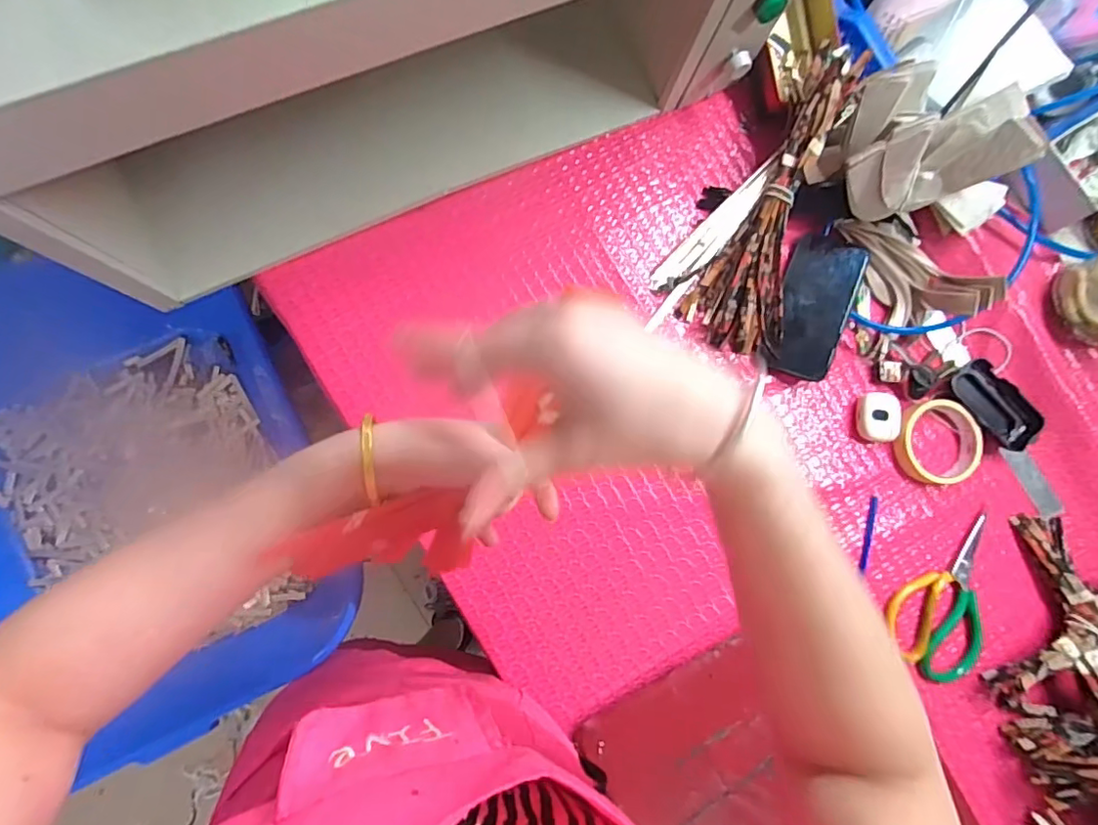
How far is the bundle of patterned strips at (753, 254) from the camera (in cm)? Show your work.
Edges: (870, 52), (709, 344)
Physical span ≈ 35.1 cm
Span in the image = √((870 − 709)² + (344 − 52)²) = 333 px
Focal length ≈ 550 px
Depth = focal length × physical span ÷ span in the image = 550 × 35.1 ÷ 333 = 58.0 cm
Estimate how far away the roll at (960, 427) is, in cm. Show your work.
Edges: (892, 443), (983, 443)
Physical span ≈ 9.9 cm
Span in the image = 983 − 892 = 91 px
Depth = focal length × physical span ÷ span in the image = 550 × 9.9 ÷ 91 = 59.8 cm
